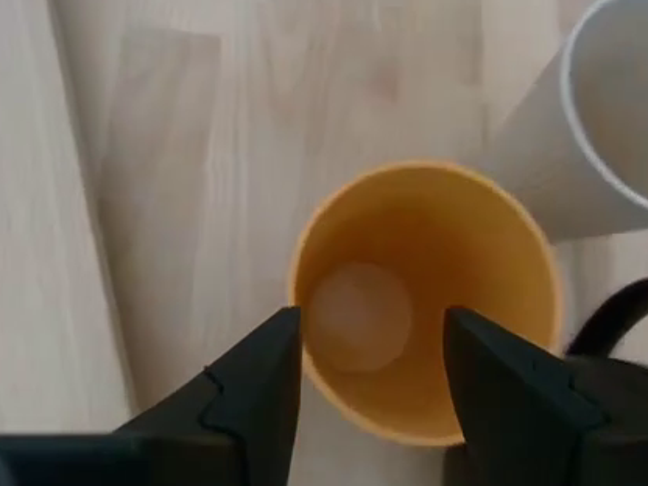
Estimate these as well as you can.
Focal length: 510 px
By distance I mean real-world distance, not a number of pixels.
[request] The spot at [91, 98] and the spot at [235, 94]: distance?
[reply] 7.0 cm
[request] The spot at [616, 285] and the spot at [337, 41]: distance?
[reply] 19.8 cm
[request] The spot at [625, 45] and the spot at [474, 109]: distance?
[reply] 9.5 cm
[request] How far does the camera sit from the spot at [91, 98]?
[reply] 24.8 cm
